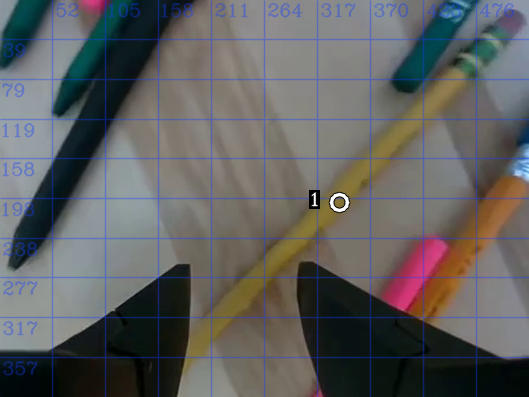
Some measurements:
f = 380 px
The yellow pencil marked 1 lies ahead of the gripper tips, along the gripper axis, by 1 centimeter.
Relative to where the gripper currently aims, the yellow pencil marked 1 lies 3 centimeters to the right and 2 centimeters up.
